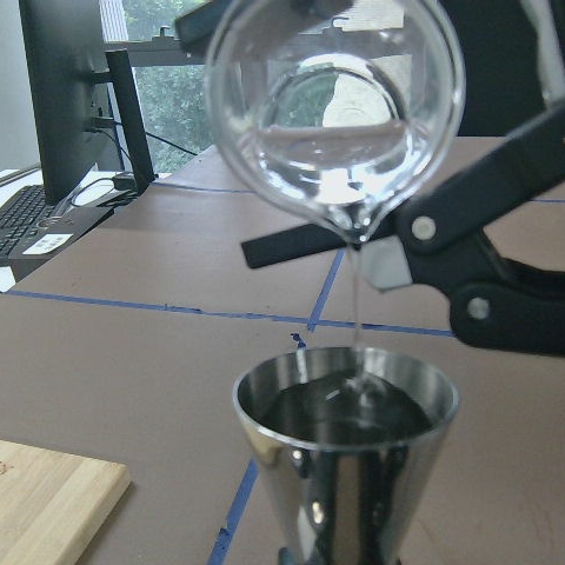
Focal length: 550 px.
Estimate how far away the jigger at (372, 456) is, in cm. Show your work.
Real size ≈ 3.5 cm
Edge pixels: (256, 456), (436, 456)
Apparent size = 436 - 256 = 180 px
Depth = focal length · real size / apparent size = 550 · 3.5 / 180 = 10.7 cm
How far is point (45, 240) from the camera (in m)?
0.923
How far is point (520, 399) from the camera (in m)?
0.469
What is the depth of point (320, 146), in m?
0.116
